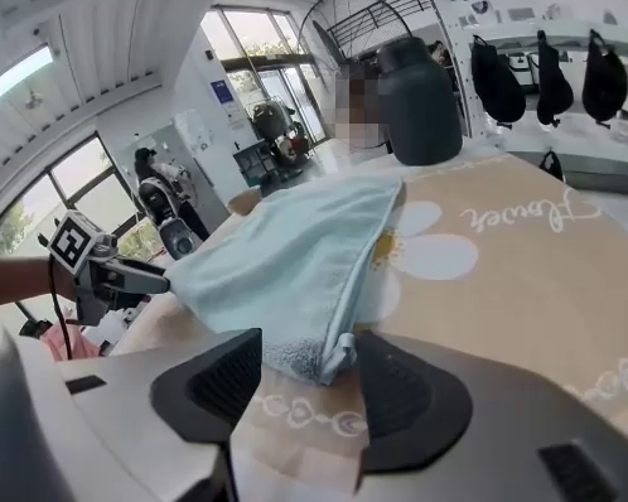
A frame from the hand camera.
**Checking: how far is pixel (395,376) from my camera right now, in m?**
0.070 metres

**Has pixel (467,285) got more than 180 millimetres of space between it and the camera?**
no

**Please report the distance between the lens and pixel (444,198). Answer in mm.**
206 millimetres

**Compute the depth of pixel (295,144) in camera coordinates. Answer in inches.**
145.2 inches

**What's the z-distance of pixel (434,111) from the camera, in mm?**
227 millimetres

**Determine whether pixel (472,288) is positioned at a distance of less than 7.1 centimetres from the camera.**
no

